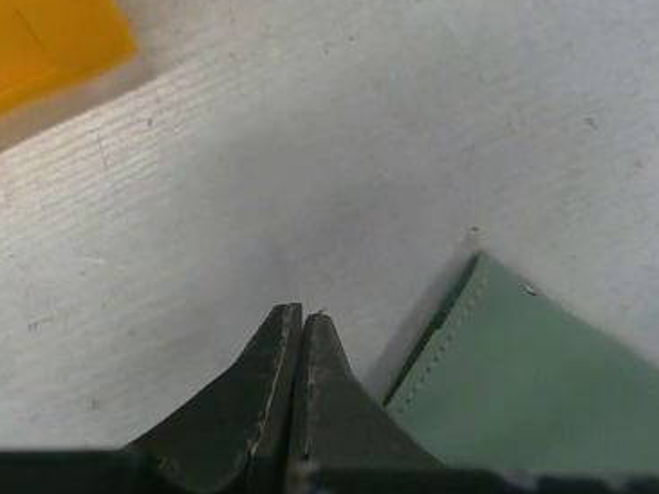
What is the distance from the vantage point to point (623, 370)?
191 mm

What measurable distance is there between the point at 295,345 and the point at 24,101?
7.3 cm

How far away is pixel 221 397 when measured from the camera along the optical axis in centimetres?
9.6

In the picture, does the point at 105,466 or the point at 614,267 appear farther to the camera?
the point at 614,267

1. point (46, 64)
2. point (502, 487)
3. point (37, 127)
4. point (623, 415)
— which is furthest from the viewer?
point (623, 415)

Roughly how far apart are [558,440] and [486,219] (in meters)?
0.062

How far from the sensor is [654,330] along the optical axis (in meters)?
0.199

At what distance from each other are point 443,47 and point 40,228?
109mm

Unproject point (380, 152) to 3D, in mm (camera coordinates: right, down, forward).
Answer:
(13, -24, 180)

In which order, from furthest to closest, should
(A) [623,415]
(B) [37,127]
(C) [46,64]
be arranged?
(A) [623,415]
(B) [37,127]
(C) [46,64]

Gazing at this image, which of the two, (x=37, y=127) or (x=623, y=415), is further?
(x=623, y=415)

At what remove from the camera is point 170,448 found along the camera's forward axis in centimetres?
7.8

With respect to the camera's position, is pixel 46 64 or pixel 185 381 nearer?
pixel 46 64

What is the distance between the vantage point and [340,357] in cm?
11.5

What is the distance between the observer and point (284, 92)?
0.574ft

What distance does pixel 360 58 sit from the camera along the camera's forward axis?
177 millimetres

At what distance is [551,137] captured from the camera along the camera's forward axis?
0.613 ft

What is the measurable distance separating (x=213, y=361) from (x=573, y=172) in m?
0.107

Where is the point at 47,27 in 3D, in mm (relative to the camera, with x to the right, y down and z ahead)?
(-51, -40, 127)

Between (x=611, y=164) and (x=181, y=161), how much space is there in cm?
11.3

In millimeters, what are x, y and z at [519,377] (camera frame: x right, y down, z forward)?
(49, 34, 186)

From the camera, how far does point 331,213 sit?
18.1 cm
